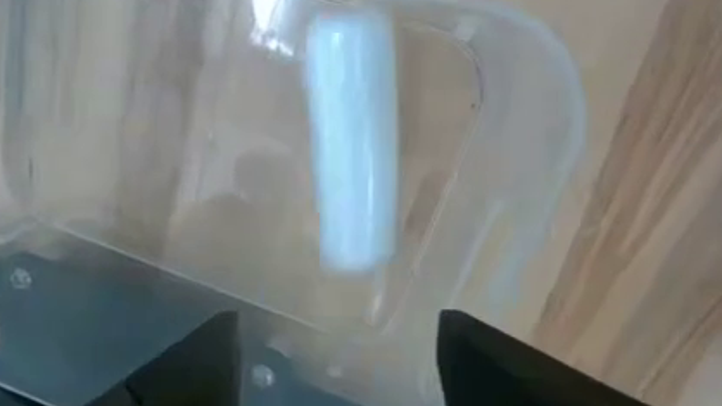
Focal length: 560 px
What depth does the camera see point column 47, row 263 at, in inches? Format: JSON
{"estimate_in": 8.9}
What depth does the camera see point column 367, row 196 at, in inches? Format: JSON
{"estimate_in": 7.2}
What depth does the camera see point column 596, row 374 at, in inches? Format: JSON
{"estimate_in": 8.3}
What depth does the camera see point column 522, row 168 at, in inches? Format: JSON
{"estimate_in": 7.7}
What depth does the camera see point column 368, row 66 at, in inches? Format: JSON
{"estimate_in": 6.9}
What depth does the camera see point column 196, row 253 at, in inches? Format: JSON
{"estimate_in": 8.5}
